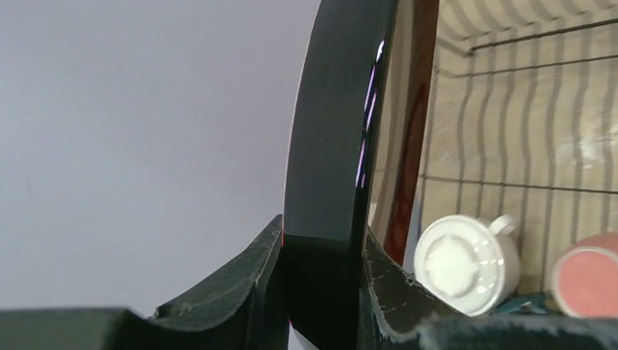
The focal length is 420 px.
Quick one: depth of point (435,66)?
a: 2274 millimetres
b: 4529 millimetres
c: 573 millimetres
d: 1142 millimetres
Answer: c
is point (464,239) further away than 700 millimetres from cam
a: No
b: Yes
Answer: a
How far back from the lens is point (241,57)?
a: 323 millimetres
b: 484 millimetres
c: 215 millimetres
Answer: b
From the camera's point of view, is point (437,80) or point (192,175) farther away?
a: point (437,80)
b: point (192,175)
Answer: a
Could you tell me how far apart point (268,31) and point (464,239) really are?
a: 336 millimetres
b: 164 millimetres
c: 688 millimetres
Answer: a
What's the depth to point (477,285)?
a: 274 millimetres
b: 415 millimetres
Answer: b
Checking: how far is point (268,31) from my camera right now?
a: 243 millimetres
b: 515 millimetres
Answer: b
